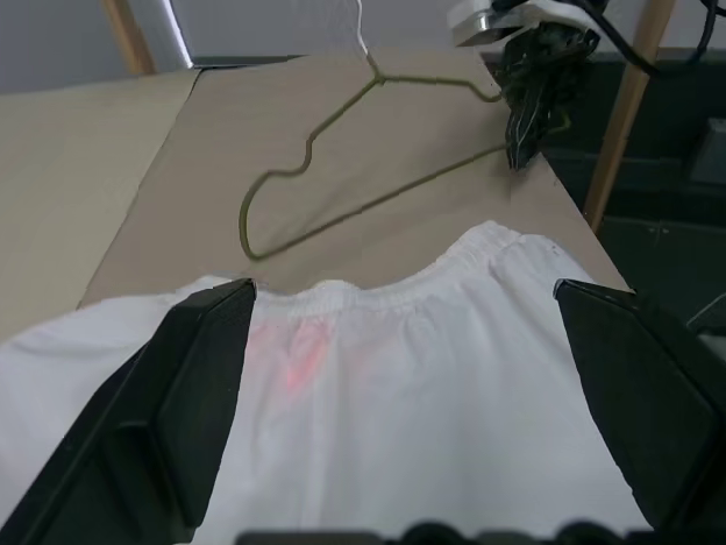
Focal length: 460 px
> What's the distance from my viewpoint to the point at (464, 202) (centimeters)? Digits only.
39.1
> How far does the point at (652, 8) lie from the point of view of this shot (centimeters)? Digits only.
62.5
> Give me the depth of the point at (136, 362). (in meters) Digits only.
0.068
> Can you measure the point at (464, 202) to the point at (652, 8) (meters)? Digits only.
0.495
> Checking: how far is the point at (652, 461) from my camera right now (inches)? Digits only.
2.8
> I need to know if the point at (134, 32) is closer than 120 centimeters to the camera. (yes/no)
Yes.
